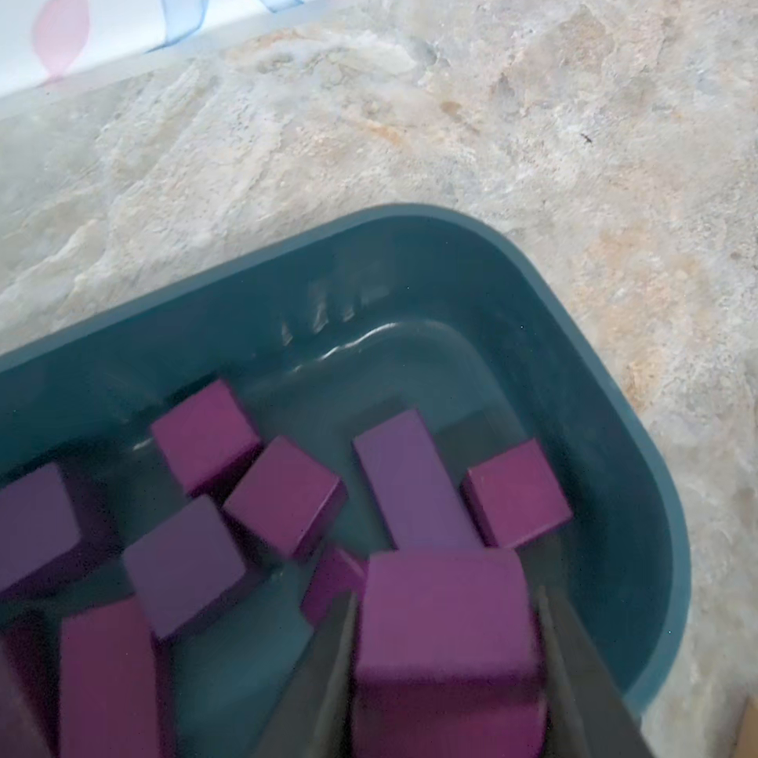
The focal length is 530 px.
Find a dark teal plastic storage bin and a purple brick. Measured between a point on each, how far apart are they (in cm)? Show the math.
Dark teal plastic storage bin: at (392, 311), depth ≈ 23.1 cm
Purple brick: at (418, 501), depth ≈ 19.4 cm
Difference in the image plane ≈ 6.6 cm
Depth difference = 23.1 − 19.4 = 3.7 cm
Total distance = √(difference in the image plane² + depth difference²) = √(6.6² + 3.7²) = 7.6 cm
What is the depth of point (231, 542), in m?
0.171
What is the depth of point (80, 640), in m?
0.170
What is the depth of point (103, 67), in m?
0.318
